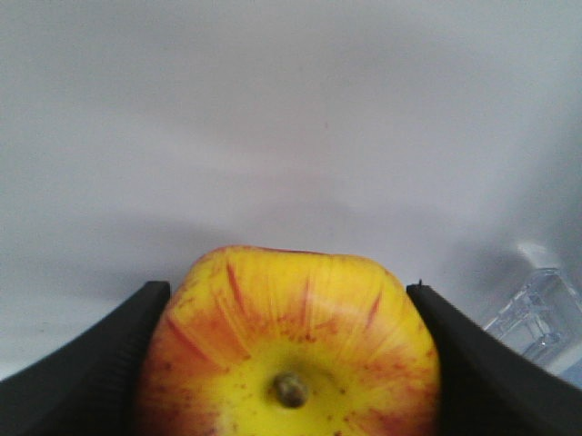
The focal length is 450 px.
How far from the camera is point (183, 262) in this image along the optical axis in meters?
0.159

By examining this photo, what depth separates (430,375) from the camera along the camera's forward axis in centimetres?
7.7

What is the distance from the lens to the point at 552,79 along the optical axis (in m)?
0.144

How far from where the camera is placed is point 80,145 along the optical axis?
0.129m

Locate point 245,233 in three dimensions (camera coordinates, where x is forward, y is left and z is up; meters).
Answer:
(0.158, 0.015, -0.010)

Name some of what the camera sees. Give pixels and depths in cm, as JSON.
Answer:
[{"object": "apple", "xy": [300, 363], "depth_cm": 9.0}]

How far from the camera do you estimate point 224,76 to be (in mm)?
125

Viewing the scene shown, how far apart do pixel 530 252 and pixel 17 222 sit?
0.192 meters

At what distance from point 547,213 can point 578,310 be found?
0.135 feet

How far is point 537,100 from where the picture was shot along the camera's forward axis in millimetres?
148

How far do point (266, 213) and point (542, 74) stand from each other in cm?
9.9

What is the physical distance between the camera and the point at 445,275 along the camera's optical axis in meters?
0.192

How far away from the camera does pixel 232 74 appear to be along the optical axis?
125mm

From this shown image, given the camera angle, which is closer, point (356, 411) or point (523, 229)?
point (356, 411)

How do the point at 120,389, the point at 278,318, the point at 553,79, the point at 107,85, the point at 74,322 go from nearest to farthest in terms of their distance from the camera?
the point at 120,389
the point at 278,318
the point at 107,85
the point at 553,79
the point at 74,322

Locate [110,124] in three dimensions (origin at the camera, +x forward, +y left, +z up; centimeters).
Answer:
(12.7, 5.0, 2.3)

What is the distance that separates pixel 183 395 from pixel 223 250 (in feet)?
0.109
